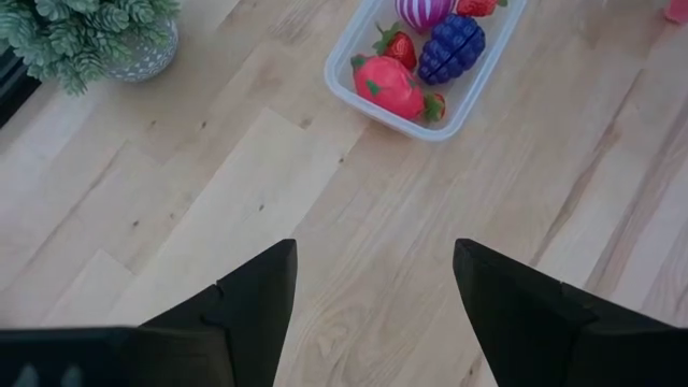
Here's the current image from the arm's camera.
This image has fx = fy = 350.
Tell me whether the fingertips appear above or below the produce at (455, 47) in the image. Below.
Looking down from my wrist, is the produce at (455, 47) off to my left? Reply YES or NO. NO.
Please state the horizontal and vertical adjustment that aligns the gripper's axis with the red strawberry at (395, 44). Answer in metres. Right: 0.032 metres; up: 0.077 metres.
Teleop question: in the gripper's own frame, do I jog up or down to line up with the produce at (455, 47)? Up.
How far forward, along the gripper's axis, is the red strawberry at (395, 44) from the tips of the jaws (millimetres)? 242 millimetres.
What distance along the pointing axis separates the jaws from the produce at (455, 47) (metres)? 0.223 metres.
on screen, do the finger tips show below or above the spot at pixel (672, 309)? Above.
